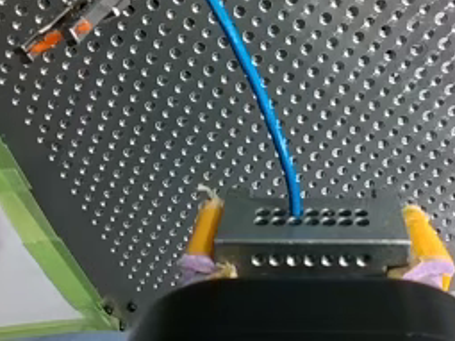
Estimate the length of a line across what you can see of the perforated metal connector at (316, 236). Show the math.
True size ≈ 4.0 cm
Endpoints: (218, 231), (409, 241)
Size in the image = sqrt((409 - 218)^2 + (241 - 231)^2) = 191 px
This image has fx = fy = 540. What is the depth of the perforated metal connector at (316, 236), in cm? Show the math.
Distance = focal length * true size / size in the image = 540 * 4.0 / 191 = 11.3 cm
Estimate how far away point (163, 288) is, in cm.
57.9
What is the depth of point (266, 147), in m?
0.464
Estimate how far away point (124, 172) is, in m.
0.489
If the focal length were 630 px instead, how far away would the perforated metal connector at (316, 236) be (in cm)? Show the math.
Distance = focal length * true size / size in the image = 630 * 4.0 / 191 = 13.2 cm
